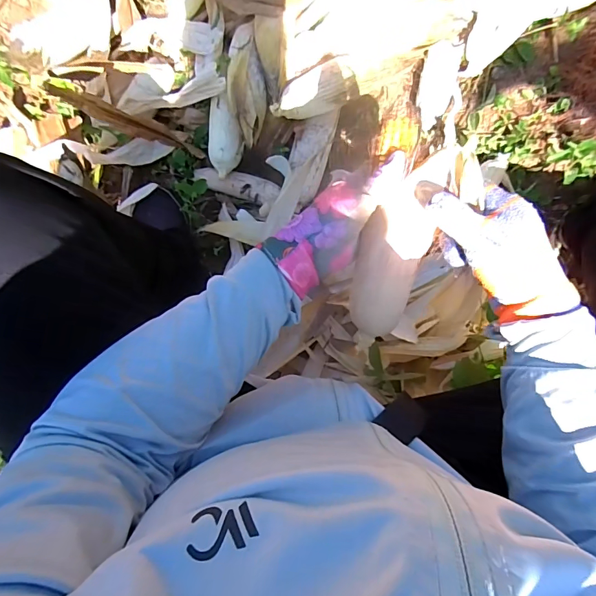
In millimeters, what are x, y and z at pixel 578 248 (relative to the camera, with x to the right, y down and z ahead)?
(408, -72, 576)

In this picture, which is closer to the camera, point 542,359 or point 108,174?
point 542,359

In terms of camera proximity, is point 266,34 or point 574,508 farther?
point 266,34

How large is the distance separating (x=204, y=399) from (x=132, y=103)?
0.582 metres

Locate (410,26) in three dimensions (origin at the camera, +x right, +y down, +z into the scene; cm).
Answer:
(17.6, -42.3, 61.7)

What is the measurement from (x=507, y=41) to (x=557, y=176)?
8.90 inches

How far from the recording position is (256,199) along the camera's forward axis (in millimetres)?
710

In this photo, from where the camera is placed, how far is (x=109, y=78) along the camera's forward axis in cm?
71.2

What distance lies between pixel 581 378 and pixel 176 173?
2.202 ft

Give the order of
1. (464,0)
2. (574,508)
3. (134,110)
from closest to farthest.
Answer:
(574,508) < (464,0) < (134,110)

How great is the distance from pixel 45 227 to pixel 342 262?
0.239 meters

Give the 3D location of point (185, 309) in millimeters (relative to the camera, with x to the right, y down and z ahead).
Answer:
(-92, 9, 322)

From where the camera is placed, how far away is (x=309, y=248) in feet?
1.096

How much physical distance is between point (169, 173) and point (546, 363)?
2.211 feet

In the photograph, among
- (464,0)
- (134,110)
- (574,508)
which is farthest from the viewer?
(134,110)

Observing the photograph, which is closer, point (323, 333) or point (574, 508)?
point (574, 508)

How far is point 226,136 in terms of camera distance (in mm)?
671

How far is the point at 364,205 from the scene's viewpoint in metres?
0.330

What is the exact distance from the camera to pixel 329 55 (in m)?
0.645

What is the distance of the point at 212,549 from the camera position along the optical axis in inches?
6.12

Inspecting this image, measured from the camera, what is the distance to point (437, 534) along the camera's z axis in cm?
12.3

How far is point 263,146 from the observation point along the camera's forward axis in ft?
2.266

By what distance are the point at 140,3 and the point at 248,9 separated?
0.792 feet
